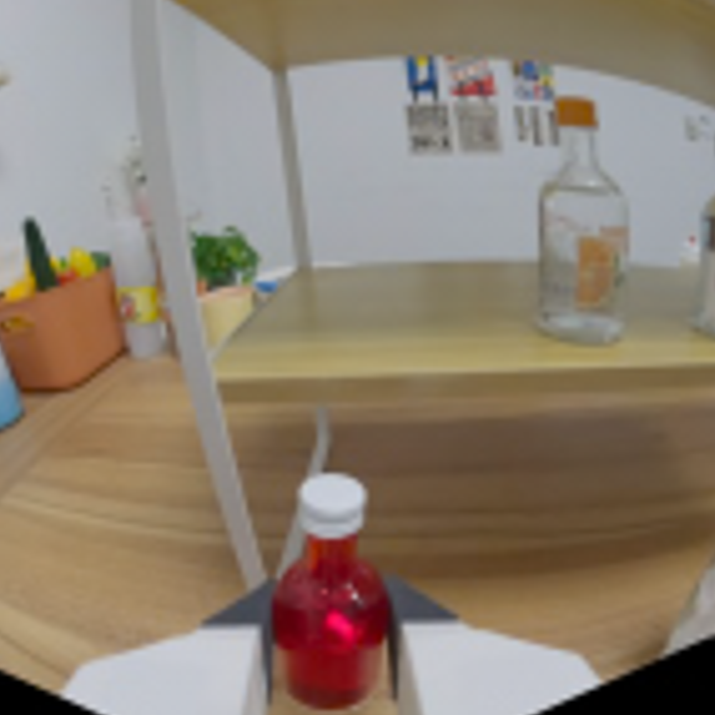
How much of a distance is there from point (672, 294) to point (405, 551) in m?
0.240

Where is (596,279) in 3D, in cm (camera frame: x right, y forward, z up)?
(8.9, 14.4, 2.9)

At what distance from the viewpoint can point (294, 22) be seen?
0.178 meters

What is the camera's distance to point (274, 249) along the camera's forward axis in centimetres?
194.6

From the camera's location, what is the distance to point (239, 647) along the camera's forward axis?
7.9 centimetres

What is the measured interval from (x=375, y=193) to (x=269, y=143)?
522 mm

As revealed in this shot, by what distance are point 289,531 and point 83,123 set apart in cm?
127.1

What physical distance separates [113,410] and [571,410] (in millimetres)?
522

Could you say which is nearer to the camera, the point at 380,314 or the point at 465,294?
the point at 380,314

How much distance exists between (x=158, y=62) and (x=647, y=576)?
358mm

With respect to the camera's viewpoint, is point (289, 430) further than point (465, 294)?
Yes

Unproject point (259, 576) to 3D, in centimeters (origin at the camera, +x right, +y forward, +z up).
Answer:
(-4.7, 19.4, -10.8)

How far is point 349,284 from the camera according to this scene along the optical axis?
10.63 inches

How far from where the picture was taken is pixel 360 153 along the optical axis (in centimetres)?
176.0

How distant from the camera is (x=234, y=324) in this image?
22.42 inches

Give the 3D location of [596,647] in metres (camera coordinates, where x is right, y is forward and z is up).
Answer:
(0.137, 0.174, -0.156)

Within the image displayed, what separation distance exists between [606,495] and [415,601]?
258mm

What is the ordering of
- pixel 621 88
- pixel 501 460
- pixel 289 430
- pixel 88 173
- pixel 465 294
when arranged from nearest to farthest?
1. pixel 465 294
2. pixel 501 460
3. pixel 289 430
4. pixel 88 173
5. pixel 621 88

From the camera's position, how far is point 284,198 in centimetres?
185.7

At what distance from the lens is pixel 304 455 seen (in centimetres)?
37.6

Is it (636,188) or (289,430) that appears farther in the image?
(636,188)

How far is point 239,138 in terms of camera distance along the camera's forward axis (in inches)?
69.17

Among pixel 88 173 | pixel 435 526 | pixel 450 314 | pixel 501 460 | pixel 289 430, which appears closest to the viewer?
pixel 450 314
